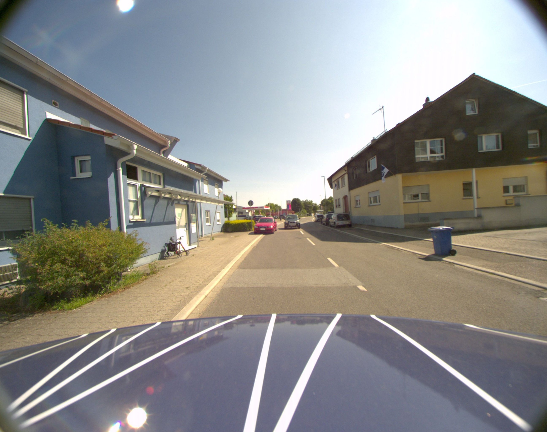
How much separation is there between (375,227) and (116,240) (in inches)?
715

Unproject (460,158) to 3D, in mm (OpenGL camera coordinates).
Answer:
(13577, 4363, -14026)

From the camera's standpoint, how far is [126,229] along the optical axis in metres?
6.03

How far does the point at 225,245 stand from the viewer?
11473mm

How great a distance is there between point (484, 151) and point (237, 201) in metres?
32.7

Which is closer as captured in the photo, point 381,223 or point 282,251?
point 282,251

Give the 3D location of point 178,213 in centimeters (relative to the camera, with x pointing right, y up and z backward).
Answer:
(-455, 22, -912)

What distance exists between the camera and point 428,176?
15.5 meters

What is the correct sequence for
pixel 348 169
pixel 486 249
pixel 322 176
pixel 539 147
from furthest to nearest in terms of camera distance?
pixel 322 176 → pixel 348 169 → pixel 539 147 → pixel 486 249

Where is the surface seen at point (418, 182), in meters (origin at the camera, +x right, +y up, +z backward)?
(11.70, 2.89, -15.60)

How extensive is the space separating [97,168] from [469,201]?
22.2m

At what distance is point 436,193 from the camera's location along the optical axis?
15.4 meters

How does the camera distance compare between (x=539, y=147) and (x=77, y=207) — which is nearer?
(x=77, y=207)

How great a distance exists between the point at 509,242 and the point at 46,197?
15924 millimetres

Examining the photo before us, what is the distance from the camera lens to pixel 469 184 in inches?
590

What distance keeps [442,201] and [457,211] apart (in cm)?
128

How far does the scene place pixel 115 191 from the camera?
5631 millimetres

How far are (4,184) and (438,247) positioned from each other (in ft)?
39.3

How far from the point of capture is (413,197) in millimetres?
19543

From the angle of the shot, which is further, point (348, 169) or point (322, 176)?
point (322, 176)

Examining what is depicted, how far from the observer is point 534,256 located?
5.77m

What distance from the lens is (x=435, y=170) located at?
14064 mm

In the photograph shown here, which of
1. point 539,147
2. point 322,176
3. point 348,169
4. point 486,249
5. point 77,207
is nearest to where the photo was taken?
point 77,207
